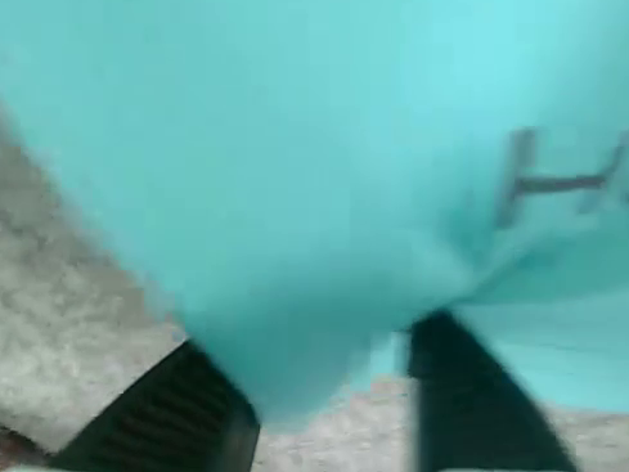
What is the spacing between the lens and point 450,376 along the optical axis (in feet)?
0.329

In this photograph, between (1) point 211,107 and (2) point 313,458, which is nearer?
(1) point 211,107

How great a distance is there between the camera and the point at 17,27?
0.082 metres

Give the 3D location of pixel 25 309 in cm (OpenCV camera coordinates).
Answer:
(-6.8, 1.7, 14.2)

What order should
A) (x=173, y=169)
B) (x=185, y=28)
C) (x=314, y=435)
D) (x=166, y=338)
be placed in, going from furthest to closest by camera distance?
(x=314, y=435), (x=166, y=338), (x=173, y=169), (x=185, y=28)

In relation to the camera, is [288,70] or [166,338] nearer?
[288,70]

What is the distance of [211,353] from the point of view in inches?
4.48

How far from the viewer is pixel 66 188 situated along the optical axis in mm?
107

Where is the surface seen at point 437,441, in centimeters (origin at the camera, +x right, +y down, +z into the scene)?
(1.8, 3.0, 8.6)

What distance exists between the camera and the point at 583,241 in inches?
4.06

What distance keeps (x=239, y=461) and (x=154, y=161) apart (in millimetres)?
52

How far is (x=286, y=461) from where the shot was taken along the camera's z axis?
19.5cm

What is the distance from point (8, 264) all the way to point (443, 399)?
0.095 m

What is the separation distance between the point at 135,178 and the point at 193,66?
2.7 centimetres

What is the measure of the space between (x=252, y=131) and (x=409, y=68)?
27 mm

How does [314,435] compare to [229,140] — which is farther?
[314,435]

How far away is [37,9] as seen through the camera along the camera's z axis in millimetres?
80

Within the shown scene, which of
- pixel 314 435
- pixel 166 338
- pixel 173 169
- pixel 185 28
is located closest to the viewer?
pixel 185 28

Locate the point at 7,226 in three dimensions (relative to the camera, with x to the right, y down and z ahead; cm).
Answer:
(-6.1, -0.2, 11.8)

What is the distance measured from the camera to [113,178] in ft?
0.339

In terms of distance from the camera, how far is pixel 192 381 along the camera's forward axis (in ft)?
0.333

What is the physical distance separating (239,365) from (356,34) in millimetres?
66

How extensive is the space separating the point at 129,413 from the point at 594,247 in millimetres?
84
